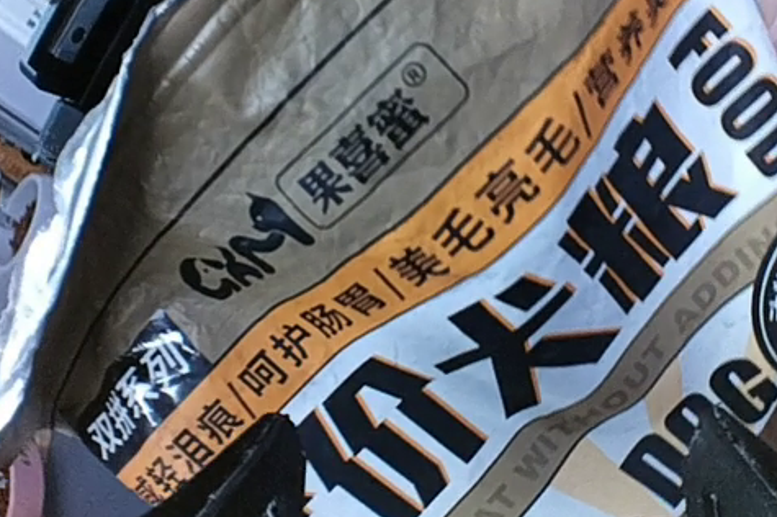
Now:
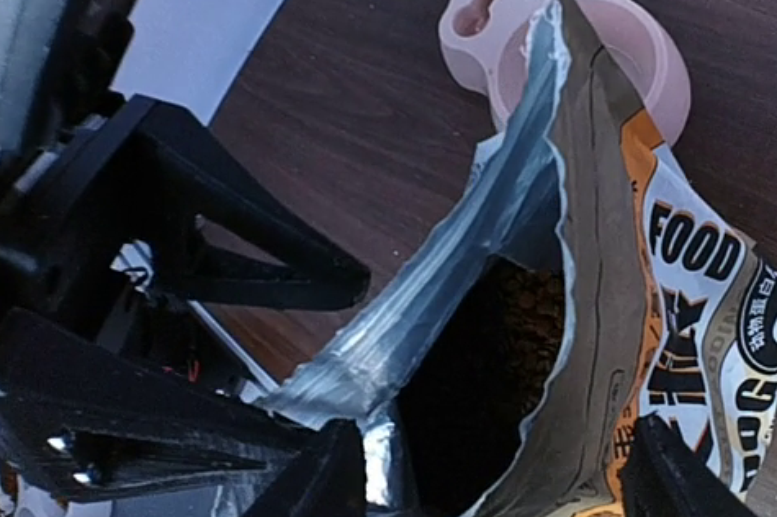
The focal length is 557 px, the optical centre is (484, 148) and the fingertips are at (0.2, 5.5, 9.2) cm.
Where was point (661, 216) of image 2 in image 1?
[711, 32]
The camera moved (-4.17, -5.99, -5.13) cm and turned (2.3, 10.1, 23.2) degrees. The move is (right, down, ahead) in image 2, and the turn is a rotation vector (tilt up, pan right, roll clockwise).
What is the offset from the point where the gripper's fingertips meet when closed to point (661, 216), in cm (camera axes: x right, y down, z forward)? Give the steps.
Same point in image 1: (711, 32)
Lens distortion: large, but it mostly cancels out here
Without the rotation = (711, 32) rotated by (-2.3, -10.1, -23.2) degrees = (549, 3)
Parallax in y = 3 - 216 = -213 px
Pixels from centre = 3 - 148 = -145 px
Depth = (focal length * move down - pixels from centre * move ahead) / parallax = (557 * (-5.99) - (-145) * (-5.13)) / (-213) = (-3336.43 - 743.85) / (-213) = -4080.28 / (-213) = 19.2 cm
Right of the camera: about 6.4 cm
Down from the camera: about 2.5 cm
From the fingertips = (right, down, depth) - fingertips = (6.4, 2.5, 19.2) - (0.2, 5.5, 9.2) = (6.2, -3.0, 10.0) cm
Between the fingers? no
